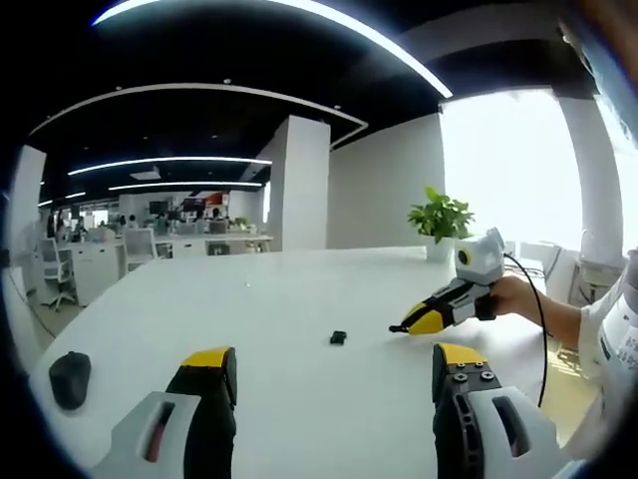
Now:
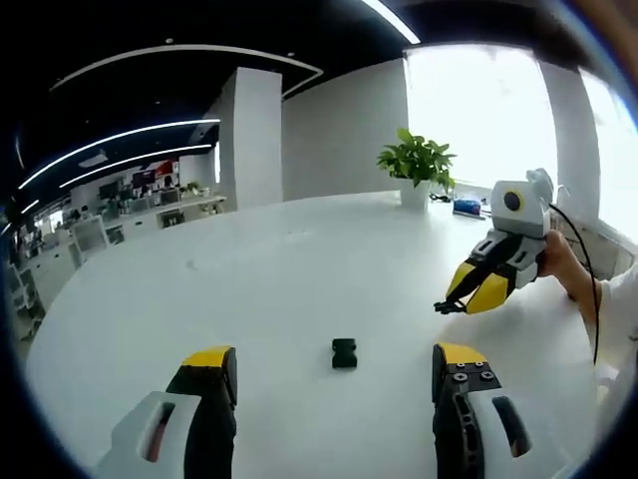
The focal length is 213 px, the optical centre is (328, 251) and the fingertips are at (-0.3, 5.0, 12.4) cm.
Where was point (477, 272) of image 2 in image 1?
[425, 309]
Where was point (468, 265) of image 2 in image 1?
[422, 304]
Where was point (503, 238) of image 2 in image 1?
[460, 284]
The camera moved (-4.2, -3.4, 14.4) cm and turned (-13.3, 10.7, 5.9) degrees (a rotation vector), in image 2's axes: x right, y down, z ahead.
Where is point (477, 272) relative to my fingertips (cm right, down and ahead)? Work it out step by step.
In image 1: (425, 309)
Lens distortion: too large to triangulate
Depth by eye ≈ 16.3 cm
Right of the camera ≈ 14.0 cm
Down from the camera ≈ 2.0 cm
From the fingertips = (right, down, depth) − fingertips = (14.0, 2.0, 16.3) − (-0.3, 5.0, 12.4) = (14.3, -3.0, 3.9) cm
Between the fingers? no
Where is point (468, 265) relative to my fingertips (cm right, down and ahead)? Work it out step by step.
In image 1: (422, 304)
Lens distortion: too large to triangulate
Depth by eye ≈ 17.3 cm
Right of the camera ≈ 13.5 cm
Down from the camera ≈ 1.4 cm
From the fingertips = (right, down, depth) − fingertips = (13.5, 1.4, 17.3) − (-0.3, 5.0, 12.4) = (13.8, -3.6, 4.9) cm
Between the fingers? no
